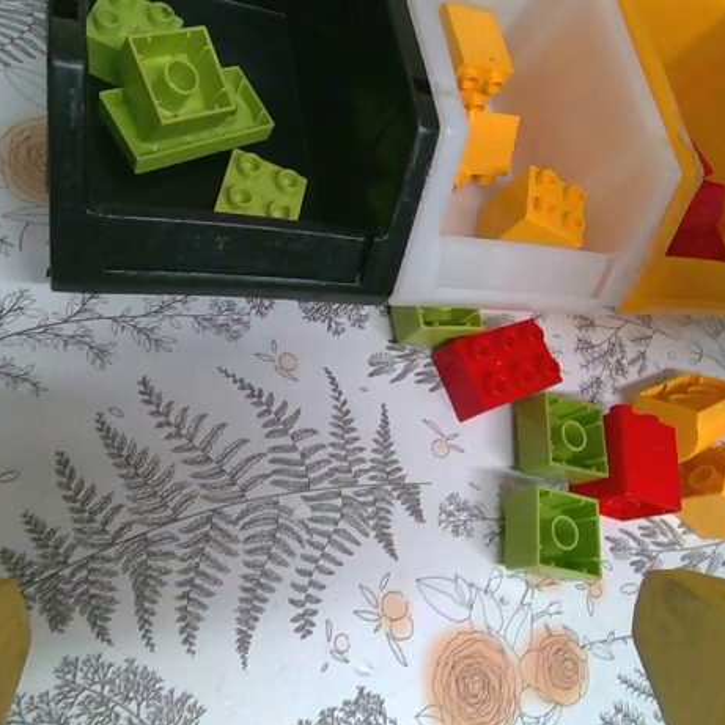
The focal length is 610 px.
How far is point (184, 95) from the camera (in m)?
0.223
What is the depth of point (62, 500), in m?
0.193
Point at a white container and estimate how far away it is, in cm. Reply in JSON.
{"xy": [581, 95], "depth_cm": 28.8}
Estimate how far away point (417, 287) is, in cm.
23.4
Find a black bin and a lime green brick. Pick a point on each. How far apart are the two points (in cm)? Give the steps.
Black bin: at (335, 69), depth: about 25.3 cm
Lime green brick: at (552, 526), depth: about 23.6 cm
Gap across the image: about 20.3 cm
Depth gap = 25.3 - 23.6 = 1.7 cm
Distance = sqrt(gap across the image^2 + depth gap^2) = sqrt(20.3^2 + 1.7^2) = 20.4 cm
